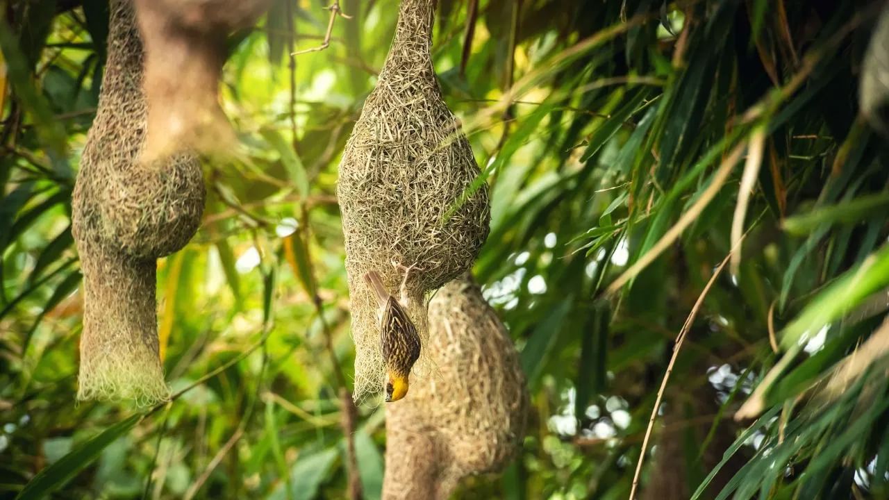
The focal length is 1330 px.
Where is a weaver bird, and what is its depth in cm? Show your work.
Pixel: (394, 337)
Opposite edges: (375, 271), (403, 396)
Apparent size = √((403 - 375)² + (396 - 271)²) = 128 px
True size ≈ 14.0 cm
Distance from the camera = focal length · true size / apparent size = 1330 · 14.0 / 128 = 145.5 cm
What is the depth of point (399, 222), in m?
1.536
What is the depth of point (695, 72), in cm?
162.8
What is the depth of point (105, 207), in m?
1.646
